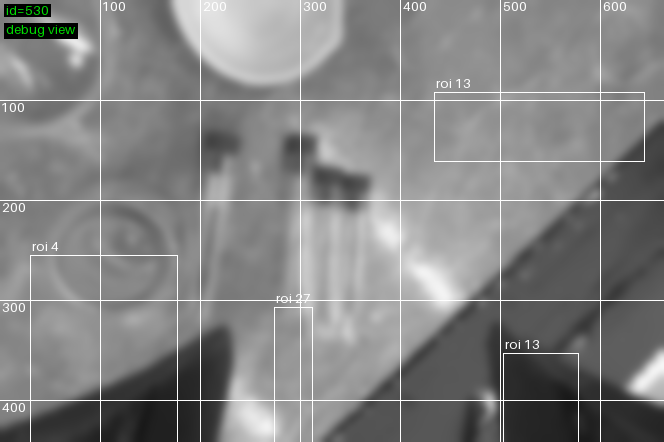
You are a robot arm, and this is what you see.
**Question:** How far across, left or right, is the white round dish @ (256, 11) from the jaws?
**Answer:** left 4.1cm

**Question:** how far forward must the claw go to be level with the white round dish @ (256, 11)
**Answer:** around 13.2cm

